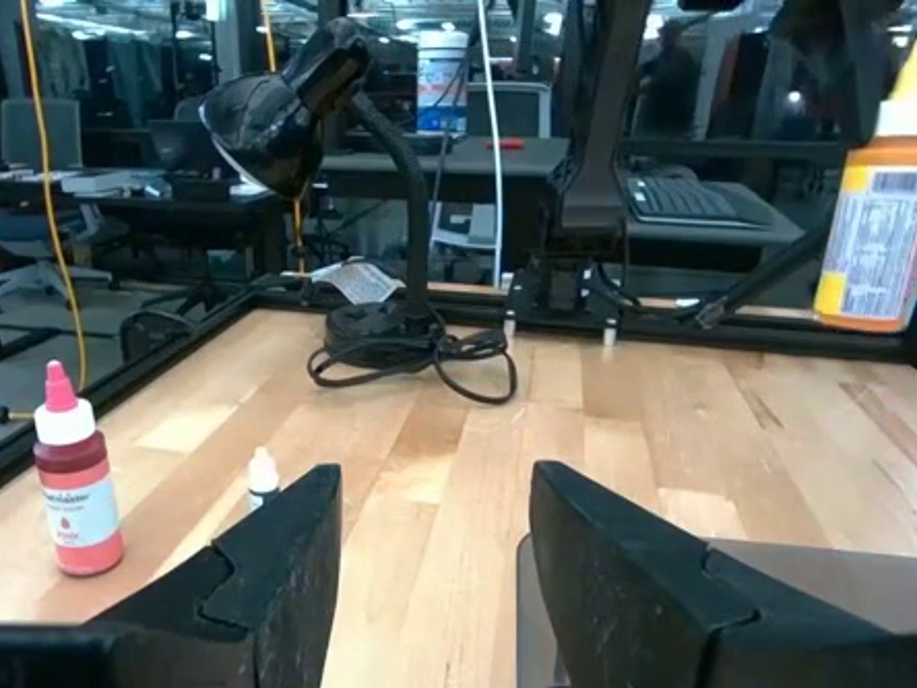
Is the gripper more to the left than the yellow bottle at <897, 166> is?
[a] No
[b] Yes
[b] Yes
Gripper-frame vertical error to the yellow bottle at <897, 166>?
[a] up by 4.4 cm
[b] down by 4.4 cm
[a] up by 4.4 cm
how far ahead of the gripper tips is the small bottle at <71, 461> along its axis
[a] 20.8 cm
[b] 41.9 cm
[a] 20.8 cm
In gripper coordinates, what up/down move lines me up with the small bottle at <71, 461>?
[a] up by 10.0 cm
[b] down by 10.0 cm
[b] down by 10.0 cm
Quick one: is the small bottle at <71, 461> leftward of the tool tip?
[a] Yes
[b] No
[a] Yes
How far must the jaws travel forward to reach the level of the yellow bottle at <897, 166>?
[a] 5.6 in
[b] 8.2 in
[b] 8.2 in
